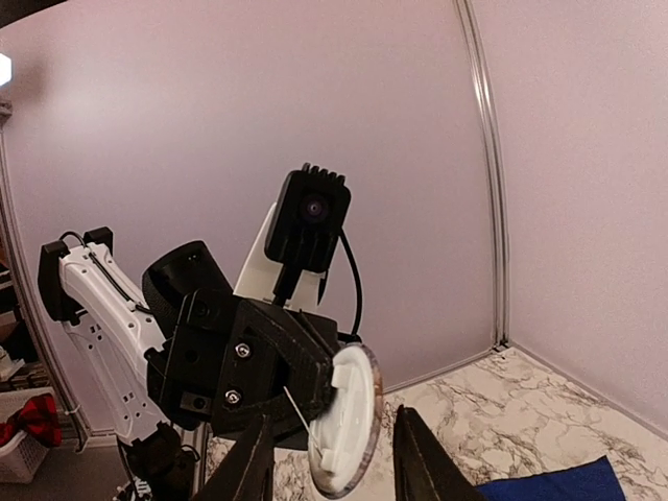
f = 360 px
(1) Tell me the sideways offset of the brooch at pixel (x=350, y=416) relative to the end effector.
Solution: right by 0.5 centimetres
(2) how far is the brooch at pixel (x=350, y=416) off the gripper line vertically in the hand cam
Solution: up by 1.2 centimetres
